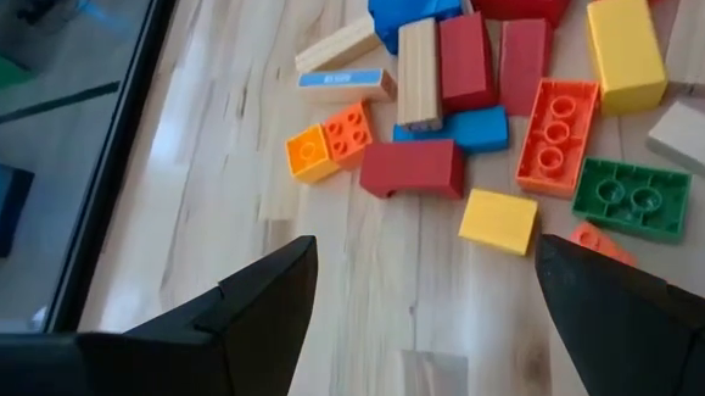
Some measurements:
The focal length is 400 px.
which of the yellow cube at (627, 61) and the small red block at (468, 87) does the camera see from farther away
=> The small red block is further.
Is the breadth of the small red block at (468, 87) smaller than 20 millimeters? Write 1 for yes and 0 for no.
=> 0
